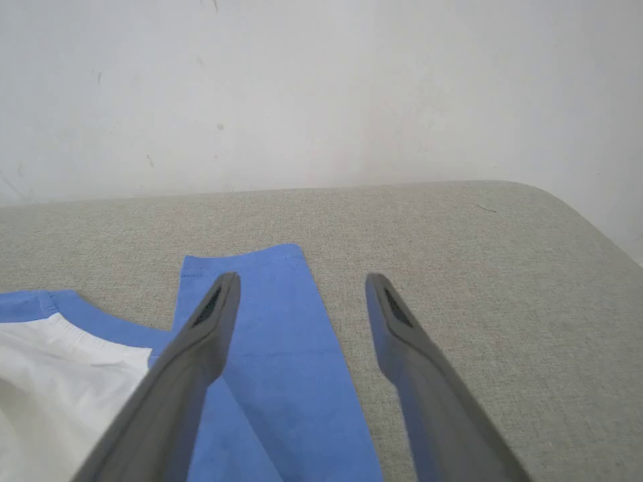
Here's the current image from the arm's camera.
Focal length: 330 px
Question: How far from the point at <323, 384> is the point at <193, 412>? Measure in cm.
Answer: 14.5

Question: How far from the point at <90, 133> is the point at <353, 303>? Measure in cm.
Answer: 49.7

Question: How far from the point at <447, 150> is the point at <534, 422>? Measure in cm.
Answer: 43.6

Question: the depth at the point at <353, 303>? Measure in cm.
Answer: 25.3

Question: Check: the point at <447, 150> nearer than 24 centimetres to camera? Answer yes or no.
Answer: no

